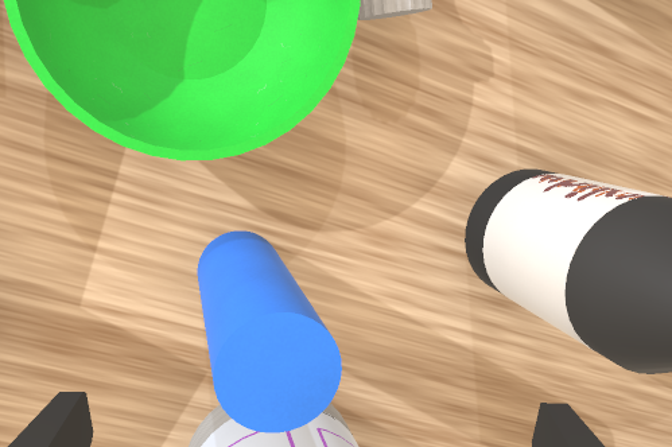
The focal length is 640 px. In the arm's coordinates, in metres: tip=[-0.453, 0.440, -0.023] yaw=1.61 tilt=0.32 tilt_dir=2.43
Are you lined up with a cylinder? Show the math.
Cylinder: pixel (264, 337)
Going straight down, the gripper lands at: (277, 338)
Gap right in the image ≈ -0.003 m
Gap up in the image ≈ 0.000 m
Image right, in the arm's axes = (cos(yaw), sin(yaw)) = (cos(1.61), sin(1.61)) = (-0.039, 0.999)
Image up, in the arm's axes = (-sin(yaw), cos(yaw)) = (-0.999, -0.039)
Move = gap right × image right + gap up × image up = -0.003 × (-0.039, 0.999) + 0.000 × (-0.999, -0.039) = (0.000, -0.003) m
New position = tip + move = (-0.453, 0.440) + (0.000, -0.003) = (-0.453, 0.437) m
Distance to move = √(0.000² + (-0.003)²) = 0.003 m
Lined up (within 0.02 m)? 0.003 < 0.02, so yes
